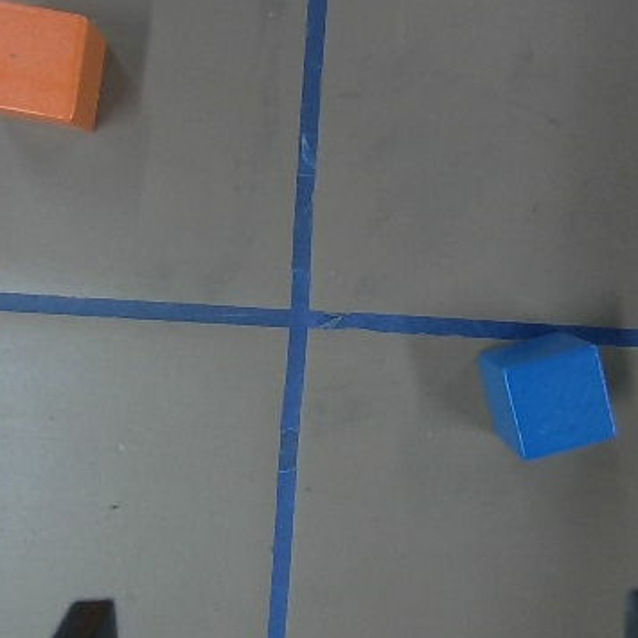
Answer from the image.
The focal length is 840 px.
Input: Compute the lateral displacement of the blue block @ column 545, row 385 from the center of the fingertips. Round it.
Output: 11 cm to the right
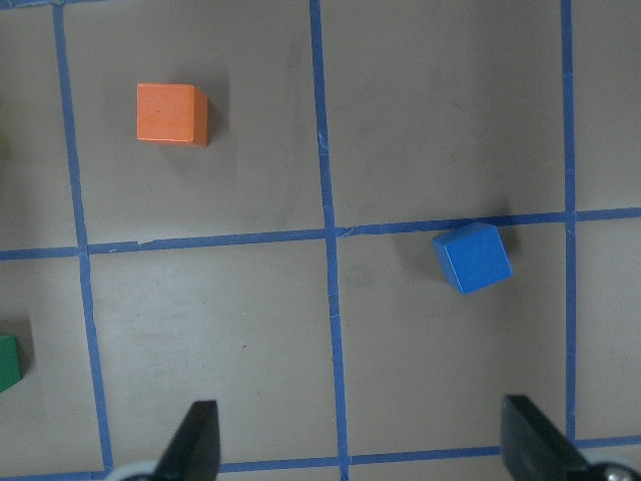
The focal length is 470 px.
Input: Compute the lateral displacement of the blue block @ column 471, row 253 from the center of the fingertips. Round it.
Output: 12 cm to the right
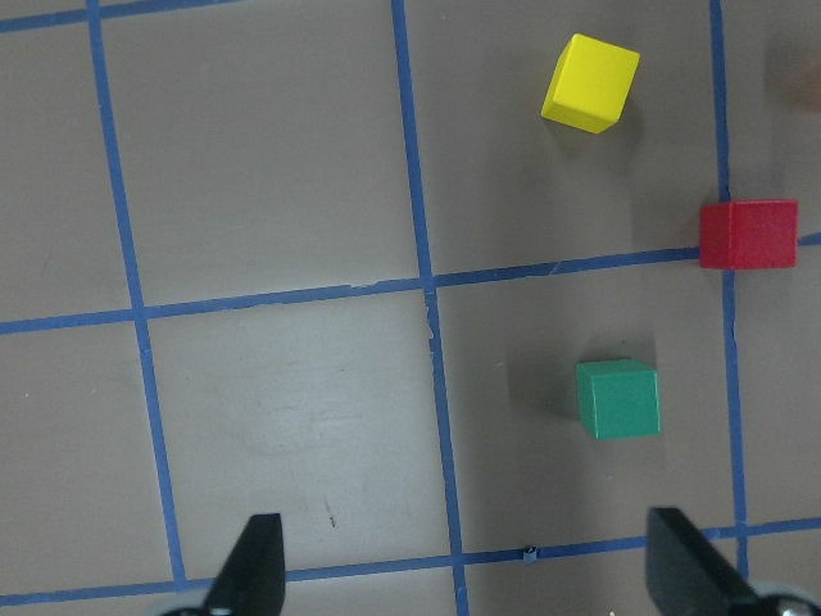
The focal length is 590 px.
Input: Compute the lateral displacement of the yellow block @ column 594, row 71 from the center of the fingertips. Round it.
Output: 11 cm to the right
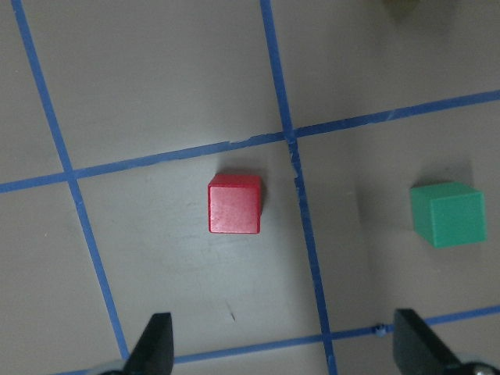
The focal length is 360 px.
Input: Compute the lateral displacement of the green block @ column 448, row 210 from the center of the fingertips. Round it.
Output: 17 cm to the right
